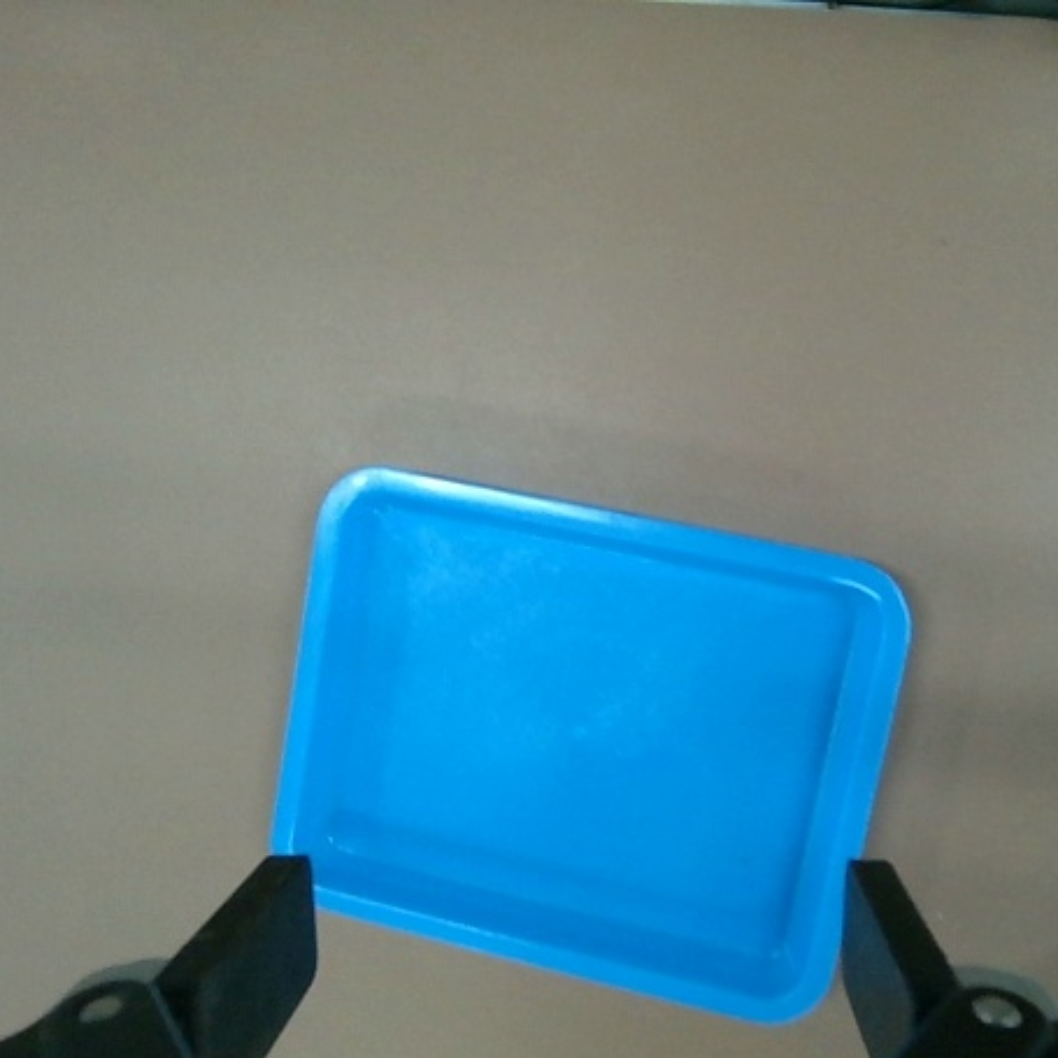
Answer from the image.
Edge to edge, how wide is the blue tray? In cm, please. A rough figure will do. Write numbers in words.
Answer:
thirty-three centimetres
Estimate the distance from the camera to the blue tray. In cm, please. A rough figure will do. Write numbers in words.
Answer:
fifty-three centimetres
